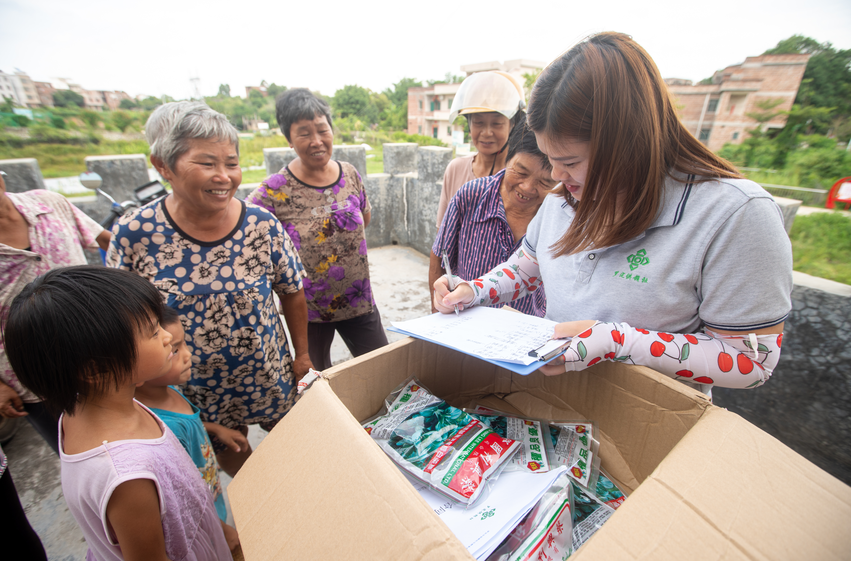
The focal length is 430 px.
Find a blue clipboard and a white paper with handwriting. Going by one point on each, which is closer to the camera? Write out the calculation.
Blue clipboard: pixel (500, 363), depth ≈ 59.6 cm
White paper with handwriting: pixel (485, 333), depth ≈ 72.7 cm
Comparison: 59.6 < 72.7
Closer: blue clipboard
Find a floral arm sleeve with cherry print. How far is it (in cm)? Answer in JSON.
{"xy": [679, 354], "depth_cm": 62.9}
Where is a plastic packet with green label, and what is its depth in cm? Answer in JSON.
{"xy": [439, 443], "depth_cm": 61.9}
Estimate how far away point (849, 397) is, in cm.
119.9
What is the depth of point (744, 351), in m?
0.617
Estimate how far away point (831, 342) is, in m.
1.214
